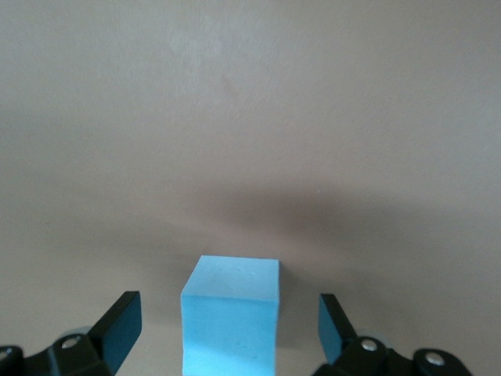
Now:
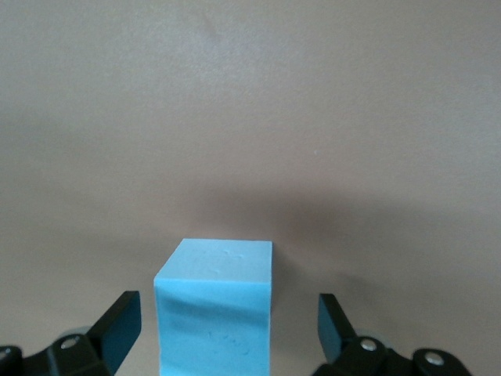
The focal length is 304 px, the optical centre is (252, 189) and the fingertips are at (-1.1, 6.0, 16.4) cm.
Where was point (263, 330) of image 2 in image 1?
[270, 339]
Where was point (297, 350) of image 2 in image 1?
[300, 348]
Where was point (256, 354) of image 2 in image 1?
[263, 358]
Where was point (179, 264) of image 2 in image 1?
[200, 280]
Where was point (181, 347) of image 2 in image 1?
[201, 351]
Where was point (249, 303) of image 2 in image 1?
[259, 316]
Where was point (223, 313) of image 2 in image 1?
[237, 324]
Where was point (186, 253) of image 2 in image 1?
[205, 270]
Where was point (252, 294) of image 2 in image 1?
[262, 309]
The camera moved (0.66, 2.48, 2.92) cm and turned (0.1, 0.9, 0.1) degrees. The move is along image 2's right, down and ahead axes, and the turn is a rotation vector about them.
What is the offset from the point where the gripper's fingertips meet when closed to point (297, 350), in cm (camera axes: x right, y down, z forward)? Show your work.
Match in image 1: (300, 348)
Lens distortion: small
Without the rotation = (300, 348) rotated by (-0.1, -0.9, -0.1) degrees = (295, 348)
Shift in x = 295 - 297 = -2 px, too small to triangulate
Estimated depth ≈ 21.9 cm
Right of the camera = (x - centre x) × depth / focal length = (297 - 252) × 21.9 / 304 = 3.2 cm
Down from the camera = (y - centre y) × depth / focal length = (350 - 189) × 21.9 / 304 = 11.6 cm
From the fingertips = (right, down, depth) - fingertips = (3.2, 11.6, 21.9) - (-1.1, 6.0, 16.4) = (4.3, 5.6, 5.5) cm
Between the fingers? no
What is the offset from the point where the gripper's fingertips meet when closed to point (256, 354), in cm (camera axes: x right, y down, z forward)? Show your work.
Match in image 1: (263, 358)
Lens distortion: small
Without the rotation = (263, 358) rotated by (-0.1, -0.9, -0.1) degrees = (259, 359)
Shift in y = 359 - 354 = 5 px, too small to triangulate
Estimated depth ≈ 15.2 cm
Right of the camera = (x - centre x) × depth / focal length = (256 - 252) × 15.2 / 304 = 0.2 cm
Down from the camera = (y - centre y) × depth / focal length = (354 - 189) × 15.2 / 304 = 8.2 cm
From the fingertips = (right, down, depth) - fingertips = (0.2, 8.2, 15.2) - (-1.1, 6.0, 16.4) = (1.3, 2.2, -1.2) cm
Between the fingers? no
